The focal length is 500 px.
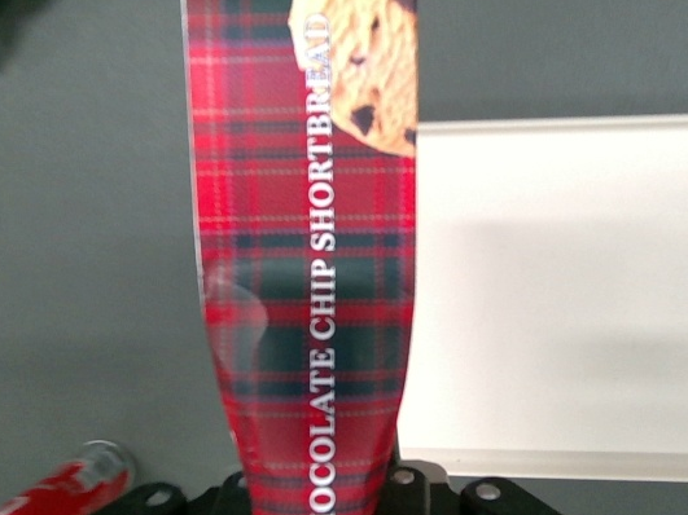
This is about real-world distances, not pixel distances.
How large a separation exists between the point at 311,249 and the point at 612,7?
0.362 m

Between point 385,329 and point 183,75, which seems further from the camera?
point 183,75

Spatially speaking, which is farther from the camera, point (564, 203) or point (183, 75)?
point (183, 75)

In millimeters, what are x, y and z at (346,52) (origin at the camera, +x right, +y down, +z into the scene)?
(1, -35, 87)

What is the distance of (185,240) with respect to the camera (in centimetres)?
41.0

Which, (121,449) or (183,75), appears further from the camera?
(121,449)

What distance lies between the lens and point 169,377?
16.86 inches

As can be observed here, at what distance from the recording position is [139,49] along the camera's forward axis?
15.49 inches

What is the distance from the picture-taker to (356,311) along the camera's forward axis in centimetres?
9.3

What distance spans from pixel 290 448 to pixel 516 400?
1.109ft

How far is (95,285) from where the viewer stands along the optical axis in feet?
1.397

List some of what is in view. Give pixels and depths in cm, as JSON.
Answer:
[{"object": "red cookie box", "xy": [309, 280], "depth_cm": 9.3}, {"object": "tray", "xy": [599, 304], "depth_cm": 37.1}]

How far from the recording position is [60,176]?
41.7 cm

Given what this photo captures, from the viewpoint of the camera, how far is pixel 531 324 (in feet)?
1.247

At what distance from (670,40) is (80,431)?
56.1 cm

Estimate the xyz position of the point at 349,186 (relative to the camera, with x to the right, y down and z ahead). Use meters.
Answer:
(0.001, -0.013, 0.092)

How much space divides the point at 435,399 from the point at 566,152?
215 mm

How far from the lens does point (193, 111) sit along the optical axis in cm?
9.1
